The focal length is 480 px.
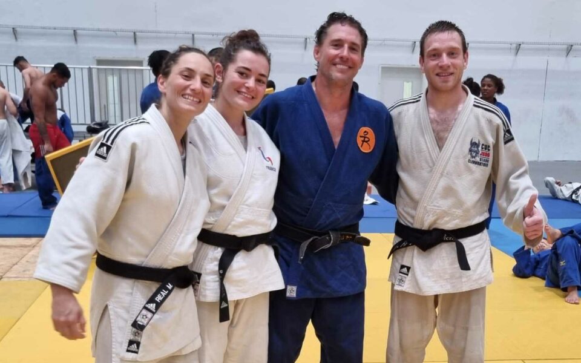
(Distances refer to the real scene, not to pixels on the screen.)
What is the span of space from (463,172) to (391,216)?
13.8 ft

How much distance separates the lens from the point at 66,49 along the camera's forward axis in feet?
32.2

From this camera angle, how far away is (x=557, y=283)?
12.7ft

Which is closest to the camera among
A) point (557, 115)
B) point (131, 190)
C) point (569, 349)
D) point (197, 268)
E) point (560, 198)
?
point (131, 190)

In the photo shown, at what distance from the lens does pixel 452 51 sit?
6.80ft

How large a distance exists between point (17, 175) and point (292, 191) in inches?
296

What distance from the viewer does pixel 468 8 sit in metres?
10.8

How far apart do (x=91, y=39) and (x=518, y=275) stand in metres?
9.13

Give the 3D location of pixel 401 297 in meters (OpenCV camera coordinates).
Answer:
(0.52, 0.54, 2.24)

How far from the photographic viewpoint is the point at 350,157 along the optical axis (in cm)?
201

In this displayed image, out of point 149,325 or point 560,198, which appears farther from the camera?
point 560,198

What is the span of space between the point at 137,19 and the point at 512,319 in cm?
916

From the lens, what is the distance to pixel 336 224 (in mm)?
2014

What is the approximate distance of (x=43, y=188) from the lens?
591 cm

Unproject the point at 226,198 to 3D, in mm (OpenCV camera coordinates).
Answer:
(-231, 60, 1736)

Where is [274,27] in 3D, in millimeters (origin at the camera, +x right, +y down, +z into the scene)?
(-346, -3321, 10328)

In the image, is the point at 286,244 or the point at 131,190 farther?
the point at 286,244

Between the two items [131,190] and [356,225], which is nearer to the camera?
[131,190]

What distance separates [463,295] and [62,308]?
5.48ft

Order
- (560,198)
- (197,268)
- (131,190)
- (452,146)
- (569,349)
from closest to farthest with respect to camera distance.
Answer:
(131,190) < (197,268) < (452,146) < (569,349) < (560,198)

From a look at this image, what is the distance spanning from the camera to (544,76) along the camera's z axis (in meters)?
11.4

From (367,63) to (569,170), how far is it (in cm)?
497

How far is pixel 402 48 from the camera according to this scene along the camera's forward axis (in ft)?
35.4
